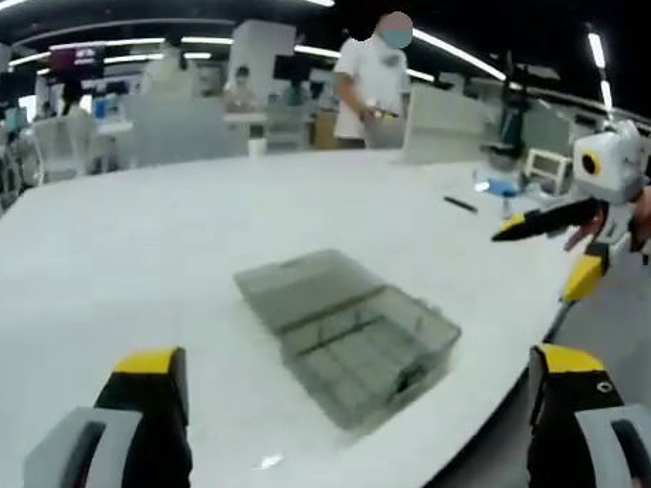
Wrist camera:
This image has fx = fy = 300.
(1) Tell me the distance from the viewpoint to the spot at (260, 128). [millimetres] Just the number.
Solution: 2990
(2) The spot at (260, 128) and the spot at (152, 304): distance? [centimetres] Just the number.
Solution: 297
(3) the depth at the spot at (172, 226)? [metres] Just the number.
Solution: 0.57
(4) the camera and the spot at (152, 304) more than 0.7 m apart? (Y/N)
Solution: N
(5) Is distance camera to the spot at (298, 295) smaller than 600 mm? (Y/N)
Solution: Y
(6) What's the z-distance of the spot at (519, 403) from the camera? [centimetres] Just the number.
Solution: 25
